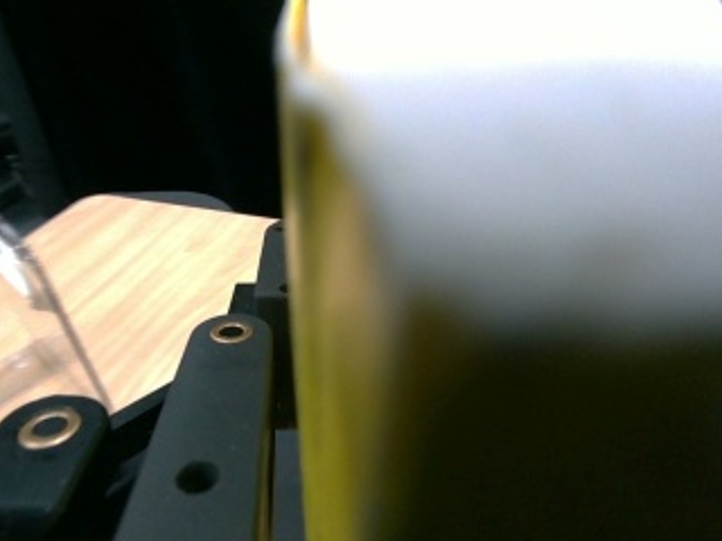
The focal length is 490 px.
Question: Which is the more faraway one, the point at <84, 167> or the point at <5, 355>? Format: JSON
Answer: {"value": "point at <84, 167>"}

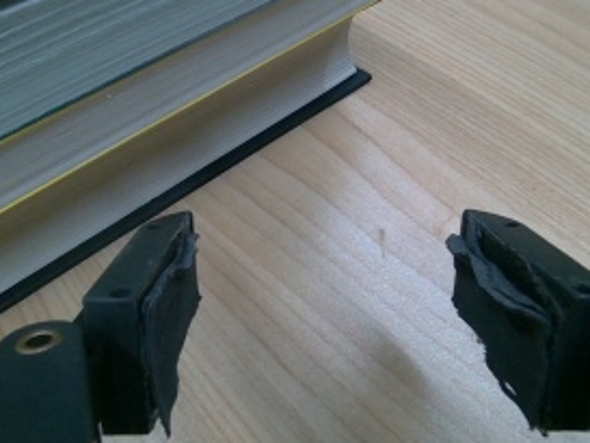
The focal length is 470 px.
Question: Which is the more faraway one, the point at <100, 346> or the point at <150, 18>? Format: JSON
Answer: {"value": "point at <150, 18>"}

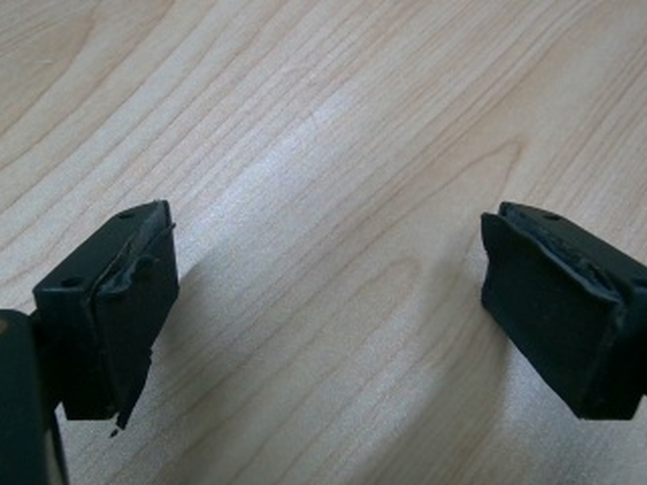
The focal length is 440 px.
Question: Which is the more faraway one, the point at <5, 53> or the point at <265, 235>? Format: JSON
Answer: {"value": "point at <5, 53>"}

